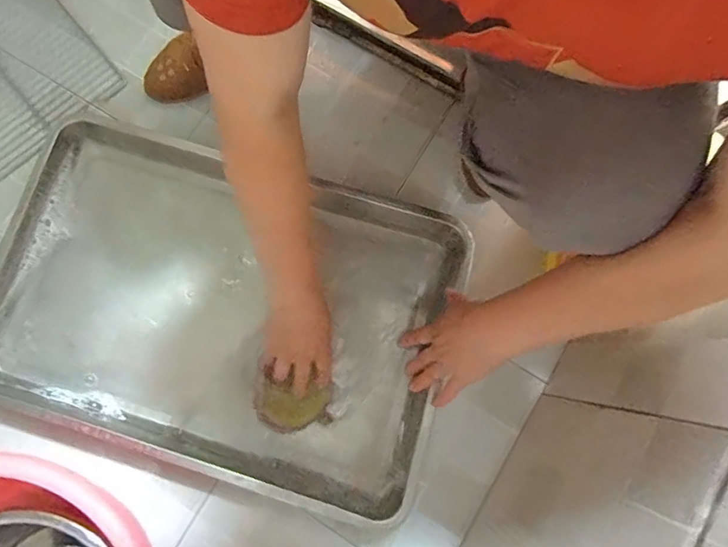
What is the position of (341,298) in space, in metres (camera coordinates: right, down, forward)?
(-0.032, 0.033, 0.612)

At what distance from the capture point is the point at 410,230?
62.0 centimetres

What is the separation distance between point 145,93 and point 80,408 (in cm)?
44.7

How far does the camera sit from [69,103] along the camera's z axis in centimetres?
62.9

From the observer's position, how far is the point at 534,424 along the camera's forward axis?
0.593 metres

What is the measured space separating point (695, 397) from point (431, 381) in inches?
9.72

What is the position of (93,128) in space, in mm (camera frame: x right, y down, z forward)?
(-380, -203, 597)

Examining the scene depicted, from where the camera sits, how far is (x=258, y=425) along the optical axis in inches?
22.41

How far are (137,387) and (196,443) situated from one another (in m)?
0.105

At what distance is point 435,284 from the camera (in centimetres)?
61.7

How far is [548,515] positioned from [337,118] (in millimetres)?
537

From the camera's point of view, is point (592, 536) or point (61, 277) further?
point (61, 277)

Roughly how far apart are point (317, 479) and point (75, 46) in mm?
694

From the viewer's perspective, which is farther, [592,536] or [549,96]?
[592,536]

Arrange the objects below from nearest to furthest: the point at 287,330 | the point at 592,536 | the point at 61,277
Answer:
the point at 592,536
the point at 287,330
the point at 61,277

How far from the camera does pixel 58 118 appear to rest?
2.049 feet

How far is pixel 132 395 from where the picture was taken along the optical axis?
0.558m

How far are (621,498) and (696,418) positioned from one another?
87 mm

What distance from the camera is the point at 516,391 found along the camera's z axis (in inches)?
24.05

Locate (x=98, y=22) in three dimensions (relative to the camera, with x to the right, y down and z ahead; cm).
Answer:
(-39.7, -37.4, 63.4)

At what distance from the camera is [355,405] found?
0.586 meters

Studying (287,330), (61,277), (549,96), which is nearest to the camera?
(549,96)
